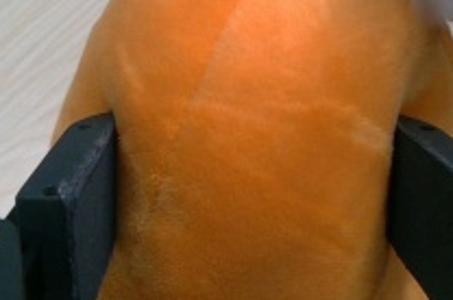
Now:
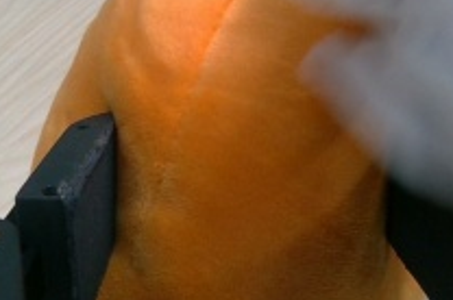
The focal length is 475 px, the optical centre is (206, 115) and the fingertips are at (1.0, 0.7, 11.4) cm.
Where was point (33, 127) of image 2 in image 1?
[49, 109]
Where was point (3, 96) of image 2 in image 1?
[18, 79]
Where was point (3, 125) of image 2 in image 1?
[20, 106]
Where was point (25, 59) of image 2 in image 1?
[37, 43]
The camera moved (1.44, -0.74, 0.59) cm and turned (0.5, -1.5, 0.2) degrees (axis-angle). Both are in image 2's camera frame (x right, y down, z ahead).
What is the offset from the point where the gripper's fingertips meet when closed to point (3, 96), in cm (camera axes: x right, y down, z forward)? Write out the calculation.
Match in image 1: (18, 79)
Lens distortion: small
Corrected for the turn = (18, 79) rotated by (-0.5, 1.5, -0.2) degrees = (32, 84)
Disparity in x = 32 - 3 = 29 px
Pixels from centre = 32 - 206 = -174 px
Depth = (focal length · move right - pixels from centre · move ahead) / disparity = (475 · 1.44 - (-174) · 0.59) / 29 = (684 - (-102.66)) / 29 = 786.66 / 29 = 27.1 cm
Right of the camera = (x - centre x) · depth / focal length = (3 - 206) · 27.1 / 475 = -11.6 cm
Down from the camera = (y - centre y) · depth / focal length = (96 - 115) · 27.1 / 475 = -1.1 cm
Offset = (right, down, depth) - fingertips = (-11.6, -1.1, 27.1) - (1.0, 0.7, 11.4) = (-12.6, -1.8, 15.7) cm
Would the fingertips close on that exact spot? no
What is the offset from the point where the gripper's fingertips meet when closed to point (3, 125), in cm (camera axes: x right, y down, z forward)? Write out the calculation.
Match in image 1: (20, 106)
Lens distortion: small
Corrected for the turn = (20, 106) rotated by (-0.5, 1.5, -0.2) degrees = (34, 111)
Disparity in x = 34 - 3 = 31 px
Pixels from centre = 34 - 206 = -172 px
Depth = (focal length · move right - pixels from centre · move ahead) / disparity = (475 · 1.44 - (-172) · 0.59) / 31 = (684 - (-101.48)) / 31 = 785.48 / 31 = 25.3 cm
Right of the camera = (x - centre x) · depth / focal length = (3 - 206) · 25.3 / 475 = -10.8 cm
Down from the camera = (y - centre y) · depth / focal length = (125 - 115) · 25.3 / 475 = 0.5 cm
Offset = (right, down, depth) - fingertips = (-10.8, 0.5, 25.3) - (1.0, 0.7, 11.4) = (-11.8, -0.2, 13.9) cm
Would the fingertips close on that exact spot? no
